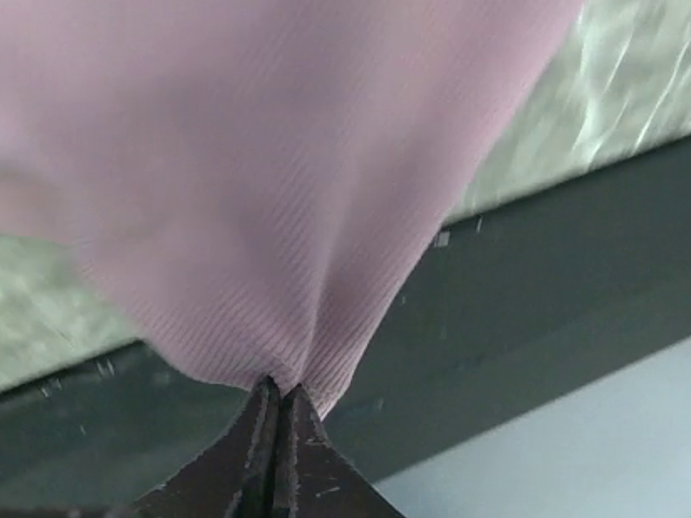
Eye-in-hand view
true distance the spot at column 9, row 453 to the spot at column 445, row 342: 0.14 m.
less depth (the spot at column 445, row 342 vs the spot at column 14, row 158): The spot at column 14, row 158.
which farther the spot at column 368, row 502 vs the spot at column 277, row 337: The spot at column 277, row 337.
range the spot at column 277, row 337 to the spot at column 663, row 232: 0.17 m.
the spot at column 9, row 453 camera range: 0.18 m.
